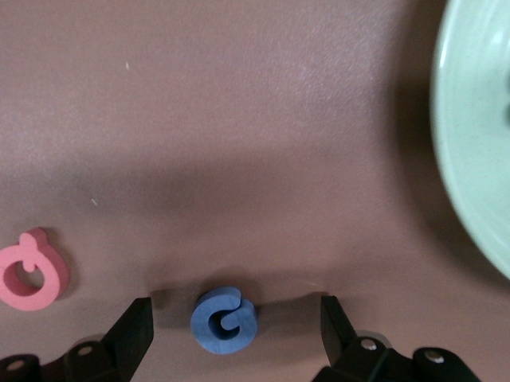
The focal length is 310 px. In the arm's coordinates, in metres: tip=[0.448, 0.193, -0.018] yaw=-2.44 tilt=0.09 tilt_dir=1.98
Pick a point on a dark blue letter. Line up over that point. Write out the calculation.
Dark blue letter: at (223, 320)
Going straight down, the gripper lands at: (236, 304)
Offset right in the picture: about -0.005 m
Offset up in the picture: about 0.003 m
Picture right, in the arm's axes = (cos(yaw), sin(yaw)) = (cos(-2.44), sin(-2.44)) = (-0.764, -0.645)
Picture up, in the arm's axes = (-sin(yaw), cos(yaw)) = (0.645, -0.764)
Move = offset right * picture right + offset up * picture up = -0.005 * (-0.764, -0.645) + 0.003 * (0.645, -0.764) = (0.006, 0.001) m
Goal = tip + move = (0.448, 0.193) + (0.006, 0.001) = (0.454, 0.194) m
Length of the move = sqrt(0.006^2 + 0.001^2) = 0.006 m
Lined up to begin with (within 0.02 m)? 0.006 < 0.02, so yes
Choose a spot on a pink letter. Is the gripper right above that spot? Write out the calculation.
Pink letter: at (31, 270)
Going straight down, the gripper lands at: (236, 304)
Offset right in the picture: about -0.092 m
Offset up in the picture: about 0.029 m
Picture right, in the arm's axes = (cos(yaw), sin(yaw)) = (cos(-2.44), sin(-2.44)) = (-0.764, -0.645)
Picture up, in the arm's axes = (-sin(yaw), cos(yaw)) = (0.645, -0.764)
Move = offset right * picture right + offset up * picture up = -0.092 * (-0.764, -0.645) + 0.029 * (0.645, -0.764) = (0.089, 0.037) m
Goal = tip + move = (0.448, 0.193) + (0.089, 0.037) = (0.537, 0.230) m
Length of the move = sqrt(0.089^2 + 0.037^2) = 0.096 m
Lined up (within 0.02 m)? 0.096 >= 0.02, so no
